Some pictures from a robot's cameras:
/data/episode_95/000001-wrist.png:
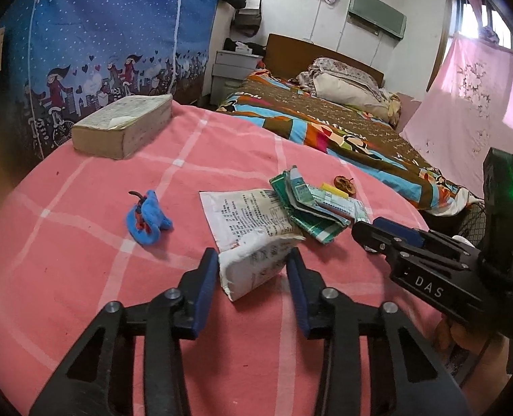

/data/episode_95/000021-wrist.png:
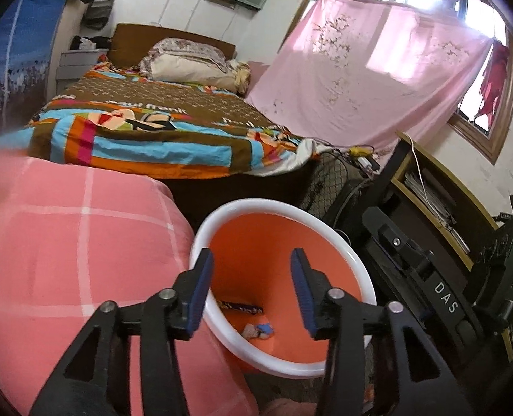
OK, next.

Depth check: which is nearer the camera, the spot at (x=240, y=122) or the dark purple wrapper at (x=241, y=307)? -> The dark purple wrapper at (x=241, y=307).
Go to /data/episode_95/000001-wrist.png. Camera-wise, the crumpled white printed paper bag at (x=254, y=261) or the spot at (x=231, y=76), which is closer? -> The crumpled white printed paper bag at (x=254, y=261).
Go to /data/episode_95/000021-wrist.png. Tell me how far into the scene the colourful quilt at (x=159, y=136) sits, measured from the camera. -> Approximately 473mm.
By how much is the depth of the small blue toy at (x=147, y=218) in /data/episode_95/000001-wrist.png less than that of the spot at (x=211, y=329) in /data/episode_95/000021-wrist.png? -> 53mm.
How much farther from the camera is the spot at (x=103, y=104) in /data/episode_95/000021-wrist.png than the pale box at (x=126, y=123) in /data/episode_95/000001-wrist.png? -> 395mm.
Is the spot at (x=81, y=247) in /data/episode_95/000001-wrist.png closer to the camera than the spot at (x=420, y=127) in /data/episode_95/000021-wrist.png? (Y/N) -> Y.
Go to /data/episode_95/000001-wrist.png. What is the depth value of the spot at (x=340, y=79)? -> Approximately 1487mm.
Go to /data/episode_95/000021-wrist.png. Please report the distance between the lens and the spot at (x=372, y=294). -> Approximately 255mm.
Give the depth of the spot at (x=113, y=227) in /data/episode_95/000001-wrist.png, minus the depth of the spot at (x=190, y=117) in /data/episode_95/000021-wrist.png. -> -656mm.
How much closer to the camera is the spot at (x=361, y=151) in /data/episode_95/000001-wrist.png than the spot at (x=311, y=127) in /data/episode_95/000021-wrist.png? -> 574mm.
